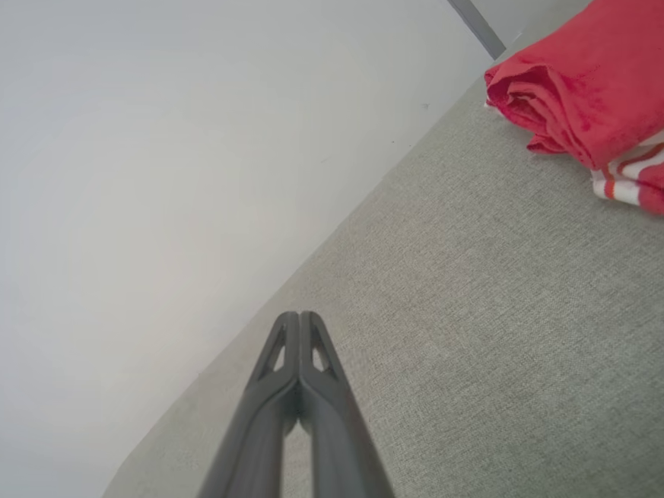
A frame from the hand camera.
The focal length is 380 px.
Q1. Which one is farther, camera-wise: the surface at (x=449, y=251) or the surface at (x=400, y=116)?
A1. The surface at (x=400, y=116)

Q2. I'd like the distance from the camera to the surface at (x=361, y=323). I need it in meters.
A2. 0.275m

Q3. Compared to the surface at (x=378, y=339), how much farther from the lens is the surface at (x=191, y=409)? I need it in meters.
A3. 0.208m

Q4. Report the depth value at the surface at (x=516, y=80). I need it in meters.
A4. 0.231m

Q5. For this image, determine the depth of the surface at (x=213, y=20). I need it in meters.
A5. 0.433m

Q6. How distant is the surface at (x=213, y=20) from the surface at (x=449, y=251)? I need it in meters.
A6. 0.394m

